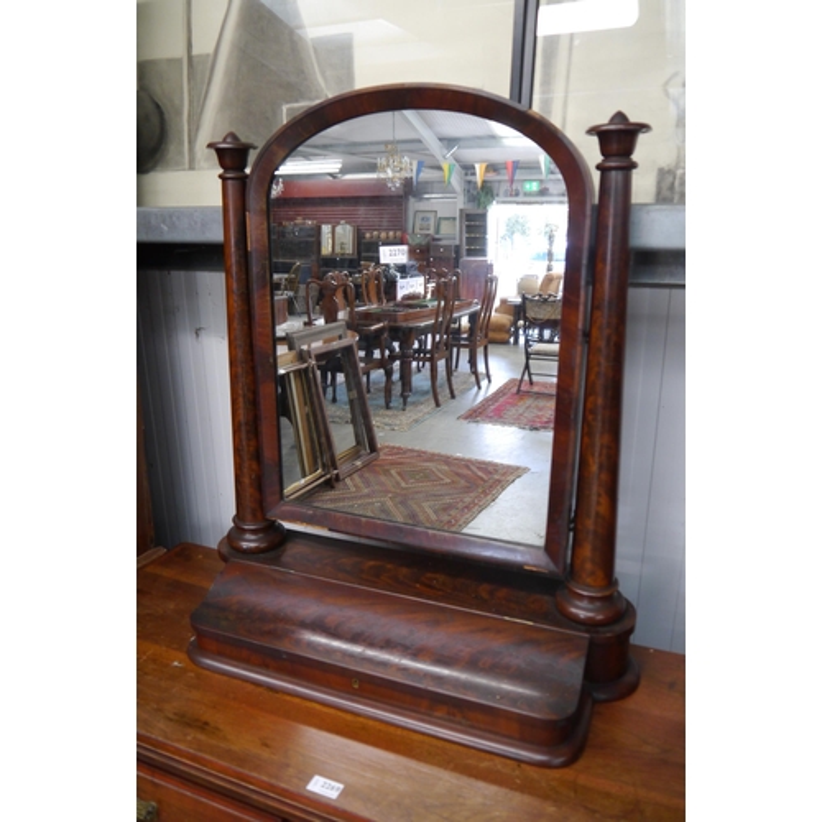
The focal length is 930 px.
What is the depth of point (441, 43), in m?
1.256
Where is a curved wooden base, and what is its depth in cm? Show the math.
Position in the image: (408, 715)
Opposite edges: (191, 660), (579, 752)
Apparent span = √((579 - 191)² + (752 - 660)²) = 399 px
True span ≈ 48.6 cm
Distance = focal length · true span / apparent span = 930 · 48.6 / 399 = 113.3 cm
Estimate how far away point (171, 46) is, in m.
1.453
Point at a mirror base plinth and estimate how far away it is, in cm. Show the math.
Position in the image: (403, 643)
Opposite edges: (206, 597), (591, 692)
Apparent span = √((591 - 206)² + (692 - 597)²) = 397 px
True span ≈ 50.6 cm
Distance = focal length · true span / apparent span = 930 · 50.6 / 397 = 118.5 cm
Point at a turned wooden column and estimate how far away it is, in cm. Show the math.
Position in the image: (602, 388)
Opposite edges: (587, 620), (617, 112)
Apparent span = √((617 - 587)² + (620 - 112)²) = 509 px
True span ≈ 60.3 cm
Distance = focal length · true span / apparent span = 930 · 60.3 / 509 = 110.2 cm
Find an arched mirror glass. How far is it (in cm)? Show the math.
Position in the image: (413, 242)
Opposite edges: (397, 110), (472, 554)
Apparent span = √((472 - 397)² + (554 - 110)²) = 450 px
True span ≈ 58.2 cm
Distance = focal length · true span / apparent span = 930 · 58.2 / 450 = 120.3 cm
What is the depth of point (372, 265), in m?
1.223
